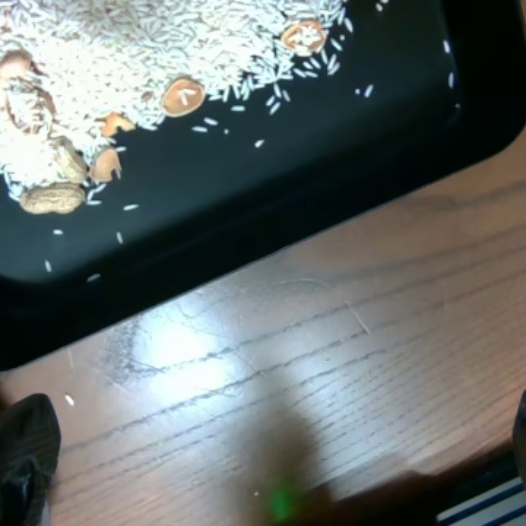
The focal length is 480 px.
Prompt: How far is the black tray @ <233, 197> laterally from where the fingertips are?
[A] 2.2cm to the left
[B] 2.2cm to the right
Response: A

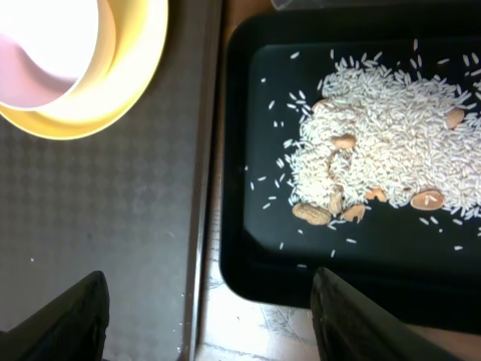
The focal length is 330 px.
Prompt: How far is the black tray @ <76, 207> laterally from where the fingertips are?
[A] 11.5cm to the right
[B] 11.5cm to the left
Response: B

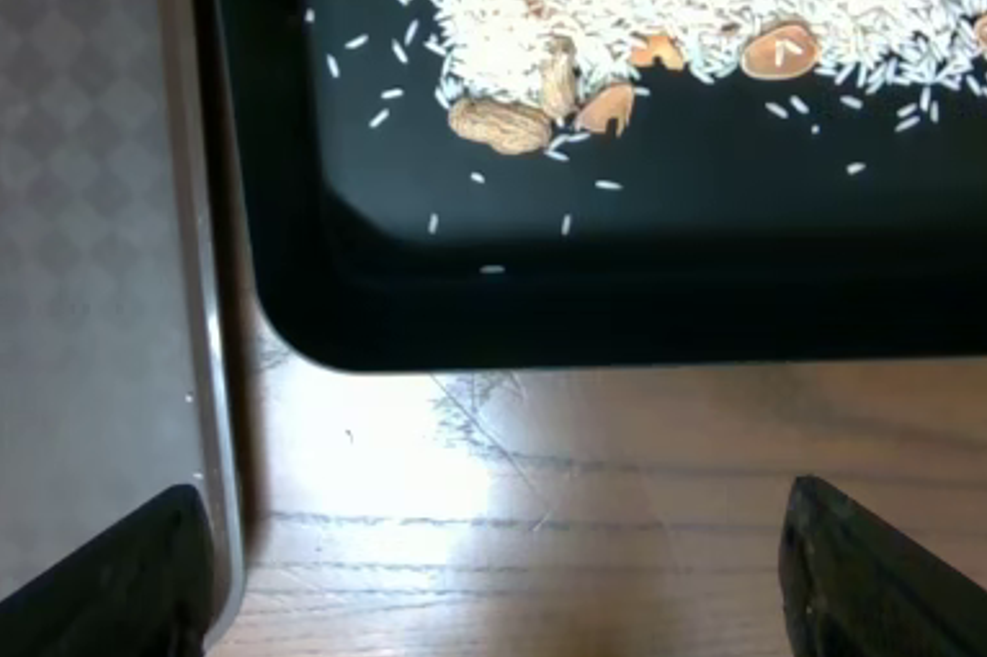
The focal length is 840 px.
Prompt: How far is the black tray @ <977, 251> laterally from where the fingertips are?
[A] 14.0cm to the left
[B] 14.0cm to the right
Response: B

